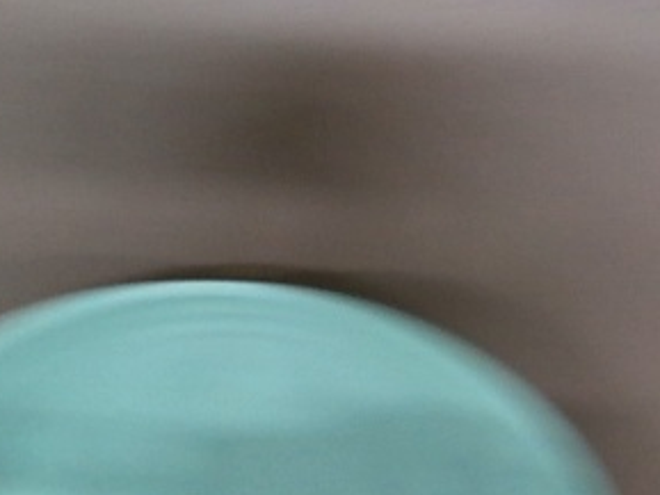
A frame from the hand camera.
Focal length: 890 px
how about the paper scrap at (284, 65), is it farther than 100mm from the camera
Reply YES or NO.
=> I don't see the paper scrap anywhere in the frame.
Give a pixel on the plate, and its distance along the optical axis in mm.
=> (284, 420), 222mm
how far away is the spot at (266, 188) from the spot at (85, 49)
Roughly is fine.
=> About 50mm apart.
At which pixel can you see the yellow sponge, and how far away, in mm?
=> I don't see any yellow sponge in this image.
